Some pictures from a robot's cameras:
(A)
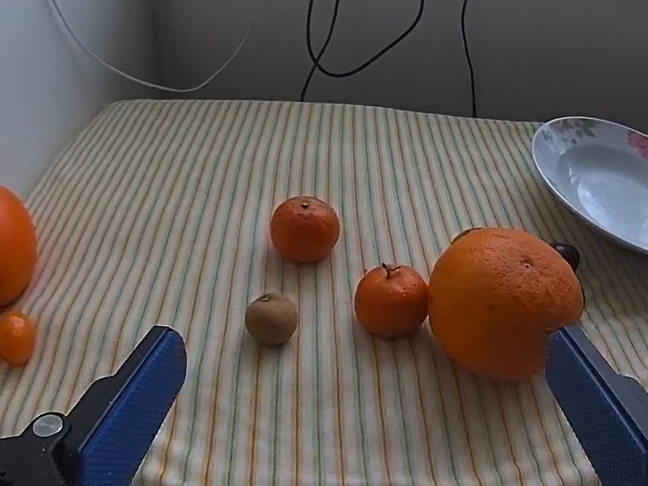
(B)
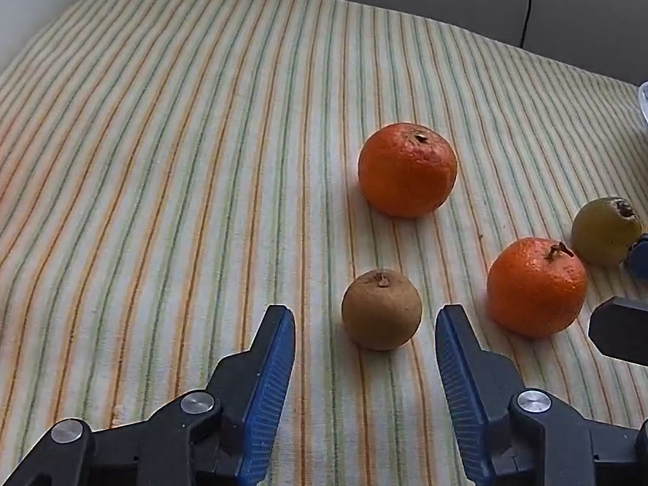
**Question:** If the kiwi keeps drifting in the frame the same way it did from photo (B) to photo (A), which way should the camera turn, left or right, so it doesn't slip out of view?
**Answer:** left

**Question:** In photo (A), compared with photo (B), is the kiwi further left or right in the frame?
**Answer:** left

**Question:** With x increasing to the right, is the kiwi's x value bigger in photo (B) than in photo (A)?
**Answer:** yes

